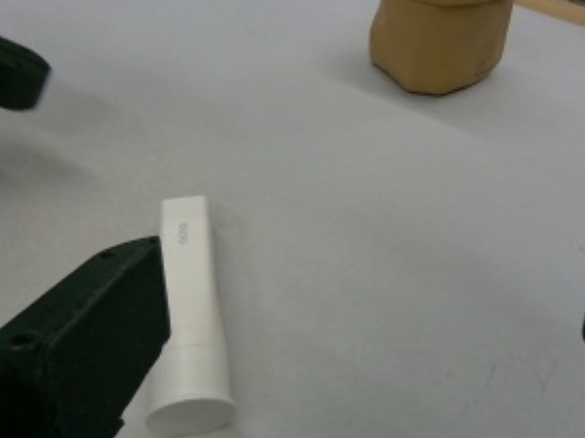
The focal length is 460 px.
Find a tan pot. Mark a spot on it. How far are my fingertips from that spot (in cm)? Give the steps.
Where the fingertips would meet: at (369, 249), depth ≈ 11.2 cm
Tan pot: at (441, 18), depth ≈ 24.1 cm
Forward = object depth - fingertip depth = 24.1 - 11.2 = 12.9 cm
Right of the fingertips ≈ 4.8 cm
Down from the fingertips ≈ -11.4 cm
Distance = √(forward² + right² + down²) = √(12.9² + 4.8² + (-11.4)²) = 17.9 cm
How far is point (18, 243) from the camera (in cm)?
19.1
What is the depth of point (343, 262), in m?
0.195
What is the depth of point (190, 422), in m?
0.140
